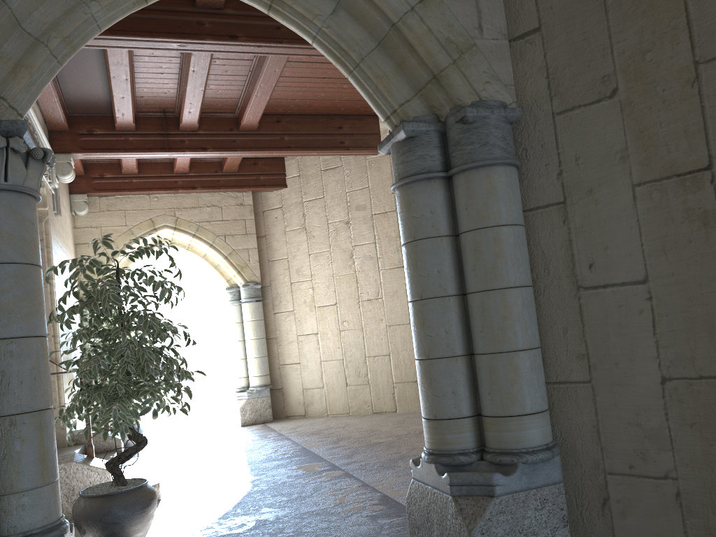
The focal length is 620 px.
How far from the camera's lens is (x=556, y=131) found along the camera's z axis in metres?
2.36

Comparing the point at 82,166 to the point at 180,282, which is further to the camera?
the point at 180,282

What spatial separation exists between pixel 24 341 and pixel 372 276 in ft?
18.6

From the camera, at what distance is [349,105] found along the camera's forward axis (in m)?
6.46

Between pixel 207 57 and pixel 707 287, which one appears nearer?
pixel 707 287

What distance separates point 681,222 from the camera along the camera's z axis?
6.80 ft

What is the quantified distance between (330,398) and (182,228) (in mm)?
2775

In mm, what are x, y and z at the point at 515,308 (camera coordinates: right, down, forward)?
(577, 39, 2267)

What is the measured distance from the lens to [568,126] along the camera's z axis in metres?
2.32

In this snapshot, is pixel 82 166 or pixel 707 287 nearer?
pixel 707 287

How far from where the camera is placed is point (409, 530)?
266cm

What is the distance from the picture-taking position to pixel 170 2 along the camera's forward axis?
3.93m

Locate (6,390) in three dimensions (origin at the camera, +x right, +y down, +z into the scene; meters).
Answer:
(-1.06, 0.28, 1.87)

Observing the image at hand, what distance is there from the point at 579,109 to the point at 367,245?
521 centimetres

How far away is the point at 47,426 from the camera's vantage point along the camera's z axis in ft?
6.42

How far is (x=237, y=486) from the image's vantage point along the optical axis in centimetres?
432

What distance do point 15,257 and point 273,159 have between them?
6221 mm

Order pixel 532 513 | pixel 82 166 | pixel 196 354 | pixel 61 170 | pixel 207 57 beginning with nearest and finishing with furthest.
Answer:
pixel 532 513 → pixel 207 57 → pixel 61 170 → pixel 82 166 → pixel 196 354

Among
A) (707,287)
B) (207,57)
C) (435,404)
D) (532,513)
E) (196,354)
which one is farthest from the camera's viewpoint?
(196,354)

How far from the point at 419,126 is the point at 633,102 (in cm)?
76

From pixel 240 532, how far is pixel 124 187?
5.28m

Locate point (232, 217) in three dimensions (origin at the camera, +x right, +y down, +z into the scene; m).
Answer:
(-1.59, -1.01, 7.83)

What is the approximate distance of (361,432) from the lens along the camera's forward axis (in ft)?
20.0
